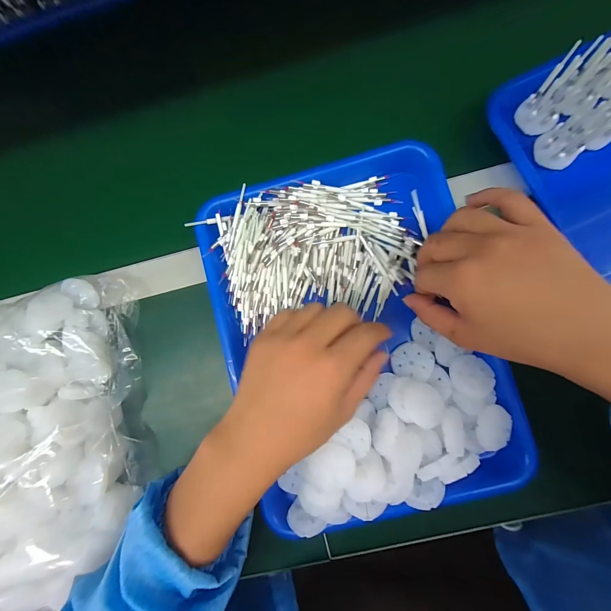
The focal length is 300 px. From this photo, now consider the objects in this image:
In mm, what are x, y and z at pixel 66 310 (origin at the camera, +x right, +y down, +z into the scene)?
(-247, 5, 307)

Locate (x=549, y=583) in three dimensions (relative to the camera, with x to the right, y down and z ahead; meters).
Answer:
(0.185, 0.212, 0.226)

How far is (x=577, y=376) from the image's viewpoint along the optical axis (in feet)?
0.62

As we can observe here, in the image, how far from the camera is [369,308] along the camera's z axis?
0.30 meters

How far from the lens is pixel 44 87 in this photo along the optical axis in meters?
0.46

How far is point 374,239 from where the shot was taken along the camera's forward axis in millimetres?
295

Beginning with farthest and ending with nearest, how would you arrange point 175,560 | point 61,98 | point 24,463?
point 61,98, point 24,463, point 175,560

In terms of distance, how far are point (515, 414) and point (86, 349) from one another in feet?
1.32

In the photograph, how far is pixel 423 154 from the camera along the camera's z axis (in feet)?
0.93

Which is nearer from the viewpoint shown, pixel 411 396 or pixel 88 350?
pixel 411 396

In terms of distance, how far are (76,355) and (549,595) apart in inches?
17.31

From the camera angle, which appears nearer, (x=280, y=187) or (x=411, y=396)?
(x=411, y=396)

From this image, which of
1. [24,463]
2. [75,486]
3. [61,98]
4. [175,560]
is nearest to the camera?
[175,560]

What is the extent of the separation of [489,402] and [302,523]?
198 mm

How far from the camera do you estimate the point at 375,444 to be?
0.26 metres

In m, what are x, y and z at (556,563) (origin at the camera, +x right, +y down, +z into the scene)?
(0.200, 0.206, 0.237)

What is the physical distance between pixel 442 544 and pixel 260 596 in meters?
0.18

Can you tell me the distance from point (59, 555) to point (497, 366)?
42.6cm

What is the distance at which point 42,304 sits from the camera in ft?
0.98

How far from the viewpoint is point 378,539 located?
29.7 centimetres

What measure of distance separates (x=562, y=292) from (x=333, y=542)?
0.963ft

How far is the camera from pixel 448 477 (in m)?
0.25

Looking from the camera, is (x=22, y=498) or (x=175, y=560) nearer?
(x=175, y=560)
